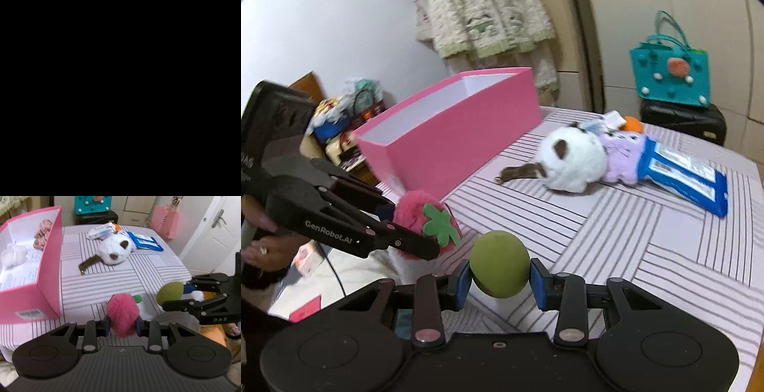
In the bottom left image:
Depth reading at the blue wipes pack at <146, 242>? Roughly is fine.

Measured from the camera, the blue wipes pack at <146, 242> is 343 millimeters away.

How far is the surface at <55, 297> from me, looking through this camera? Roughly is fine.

The distance between the lens and the surface at <55, 297> is 168 millimeters.

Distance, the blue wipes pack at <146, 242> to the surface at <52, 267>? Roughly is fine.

Measured point to point, the blue wipes pack at <146, 242> and the surface at <52, 267> are 294 millimeters apart.

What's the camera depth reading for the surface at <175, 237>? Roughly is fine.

The depth of the surface at <175, 237> is 878 millimeters.

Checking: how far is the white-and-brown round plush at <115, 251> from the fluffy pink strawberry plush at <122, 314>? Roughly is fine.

The distance from the white-and-brown round plush at <115, 251> to the fluffy pink strawberry plush at <122, 314> is 157 millimeters.

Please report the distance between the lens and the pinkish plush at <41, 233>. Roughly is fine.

From where the picture was taken, the pinkish plush at <41, 233> is about 229 millimeters away.

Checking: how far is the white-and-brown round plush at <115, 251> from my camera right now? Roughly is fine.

The scene depth at the white-and-brown round plush at <115, 251> is 235 millimeters.

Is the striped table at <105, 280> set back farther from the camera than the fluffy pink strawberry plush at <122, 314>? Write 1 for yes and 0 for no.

1

